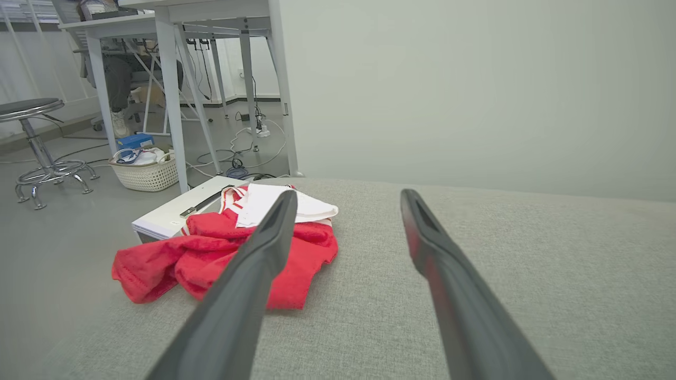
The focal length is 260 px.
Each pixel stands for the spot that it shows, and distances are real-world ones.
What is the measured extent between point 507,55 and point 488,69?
43 mm

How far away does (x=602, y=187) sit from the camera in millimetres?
618

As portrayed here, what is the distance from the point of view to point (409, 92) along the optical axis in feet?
2.046

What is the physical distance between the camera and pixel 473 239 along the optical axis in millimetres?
324

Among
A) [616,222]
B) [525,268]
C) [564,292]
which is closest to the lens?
[564,292]

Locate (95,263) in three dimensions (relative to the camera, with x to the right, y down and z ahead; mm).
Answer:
(-809, 276, 833)

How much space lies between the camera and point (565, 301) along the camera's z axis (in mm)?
240

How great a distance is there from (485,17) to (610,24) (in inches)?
9.43

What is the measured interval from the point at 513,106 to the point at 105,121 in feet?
6.102

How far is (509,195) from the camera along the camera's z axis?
1.430 feet

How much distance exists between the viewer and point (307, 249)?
281mm

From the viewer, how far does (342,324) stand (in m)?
0.237

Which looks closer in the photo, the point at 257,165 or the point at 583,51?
the point at 583,51

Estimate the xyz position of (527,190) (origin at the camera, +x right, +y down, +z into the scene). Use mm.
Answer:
(501, 24, 666)

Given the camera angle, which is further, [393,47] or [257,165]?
[257,165]

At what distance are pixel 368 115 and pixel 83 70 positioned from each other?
2532 millimetres

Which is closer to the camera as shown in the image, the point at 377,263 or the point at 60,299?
the point at 377,263

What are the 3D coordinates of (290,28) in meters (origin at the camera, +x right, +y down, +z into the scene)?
(-0.111, -0.371, 0.620)

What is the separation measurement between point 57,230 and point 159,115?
5.100ft

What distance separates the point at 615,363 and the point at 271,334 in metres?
0.288

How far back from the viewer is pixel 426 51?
57.4 cm

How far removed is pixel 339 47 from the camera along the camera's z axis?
2.009 ft

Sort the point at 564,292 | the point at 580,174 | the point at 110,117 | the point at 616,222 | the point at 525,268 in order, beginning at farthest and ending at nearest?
the point at 110,117 > the point at 580,174 > the point at 616,222 > the point at 525,268 > the point at 564,292
